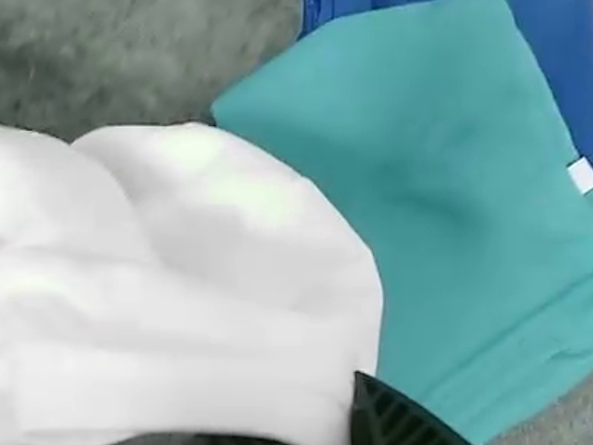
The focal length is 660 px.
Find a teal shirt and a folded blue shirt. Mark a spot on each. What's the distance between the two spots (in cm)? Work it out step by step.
Teal shirt: at (476, 221), depth ≈ 26.4 cm
Folded blue shirt: at (551, 15), depth ≈ 30.3 cm
Offset in the image plane ≈ 10.5 cm
Depth offset = 30.3 - 26.4 = 3.9 cm
Total distance = √(offset in the image plane² + depth offset²) = √(10.5² + 3.9²) = 11.2 cm
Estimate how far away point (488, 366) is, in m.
0.26
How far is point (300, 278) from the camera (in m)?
0.14
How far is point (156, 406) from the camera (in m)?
0.12
